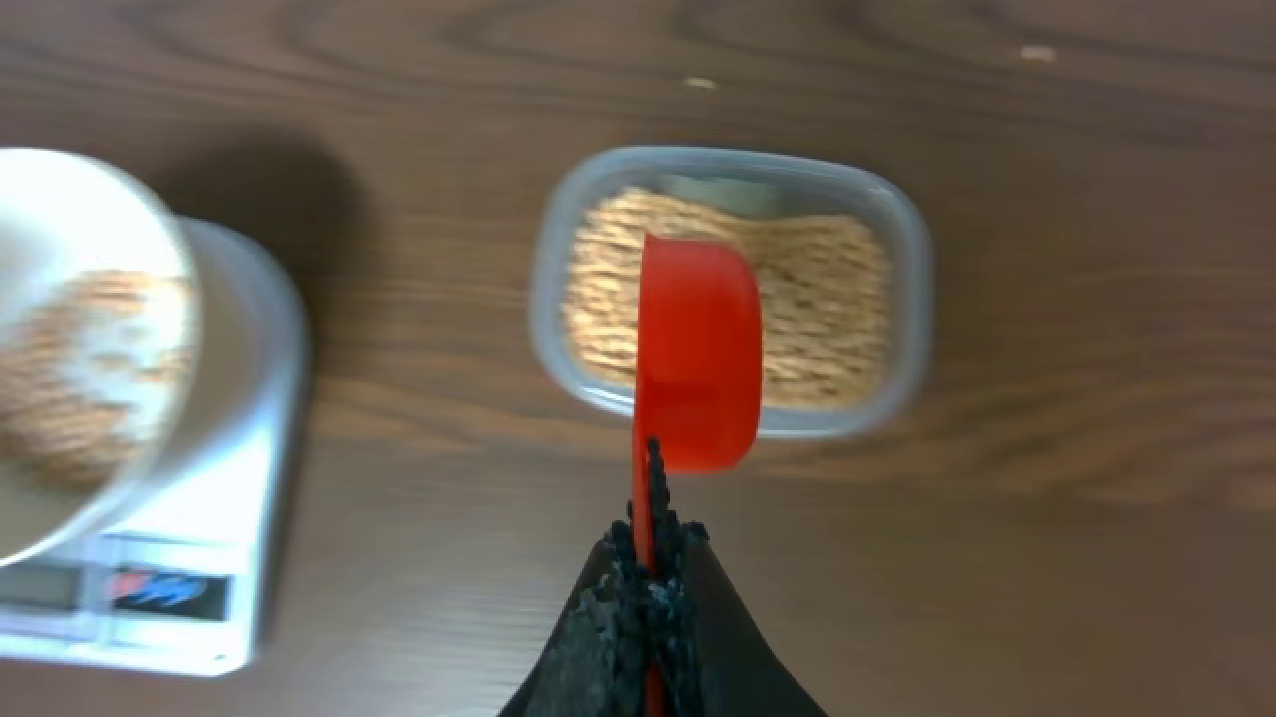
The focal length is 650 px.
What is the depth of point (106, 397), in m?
0.303
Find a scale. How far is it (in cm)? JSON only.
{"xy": [140, 598], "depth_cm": 30.8}
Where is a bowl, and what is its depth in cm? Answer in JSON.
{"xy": [100, 281], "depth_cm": 31.4}
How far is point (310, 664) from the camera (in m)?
0.316
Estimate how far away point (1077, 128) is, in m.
0.357
